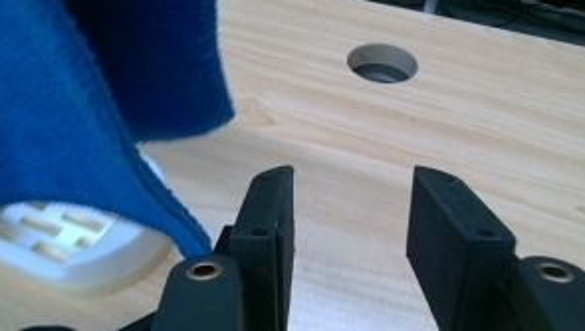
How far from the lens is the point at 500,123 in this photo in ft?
0.852

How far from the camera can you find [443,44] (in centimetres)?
32.2

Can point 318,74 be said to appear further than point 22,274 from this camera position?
Yes

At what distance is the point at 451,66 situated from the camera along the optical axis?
0.990 feet

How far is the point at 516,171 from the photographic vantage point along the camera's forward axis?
0.761 ft

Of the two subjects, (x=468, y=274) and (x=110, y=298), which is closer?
(x=468, y=274)

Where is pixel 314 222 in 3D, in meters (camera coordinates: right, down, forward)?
(0.011, 0.028, 0.210)

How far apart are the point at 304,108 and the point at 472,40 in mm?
154

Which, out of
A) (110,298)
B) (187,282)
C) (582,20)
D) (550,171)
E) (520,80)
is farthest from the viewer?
(582,20)

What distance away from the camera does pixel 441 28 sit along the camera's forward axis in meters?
0.336

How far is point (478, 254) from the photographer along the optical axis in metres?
0.072

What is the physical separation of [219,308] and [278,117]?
0.210 metres

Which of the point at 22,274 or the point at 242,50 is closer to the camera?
the point at 22,274

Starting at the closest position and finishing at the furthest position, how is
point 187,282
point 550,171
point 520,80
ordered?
point 187,282 < point 550,171 < point 520,80

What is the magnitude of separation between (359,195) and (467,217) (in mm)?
144

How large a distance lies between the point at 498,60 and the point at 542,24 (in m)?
1.578

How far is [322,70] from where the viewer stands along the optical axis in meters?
0.298

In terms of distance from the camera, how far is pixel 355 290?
18.5 cm

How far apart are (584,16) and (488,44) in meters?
1.718

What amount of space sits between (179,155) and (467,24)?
0.814ft

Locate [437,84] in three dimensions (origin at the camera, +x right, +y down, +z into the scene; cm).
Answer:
(9.8, -5.4, 28.7)

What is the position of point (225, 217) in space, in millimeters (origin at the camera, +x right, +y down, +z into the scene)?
(-33, 26, 213)

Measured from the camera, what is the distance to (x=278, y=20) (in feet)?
1.133
